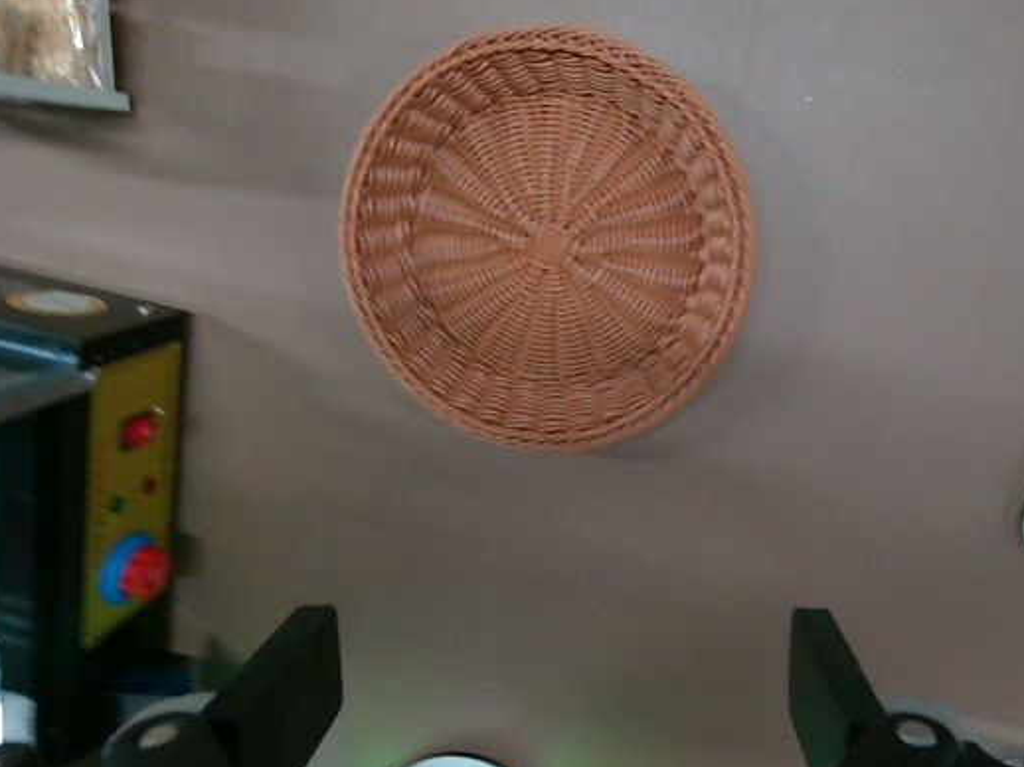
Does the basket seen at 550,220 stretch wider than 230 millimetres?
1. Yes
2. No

1. Yes

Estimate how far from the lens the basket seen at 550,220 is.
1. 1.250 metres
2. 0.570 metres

2. 0.570 metres

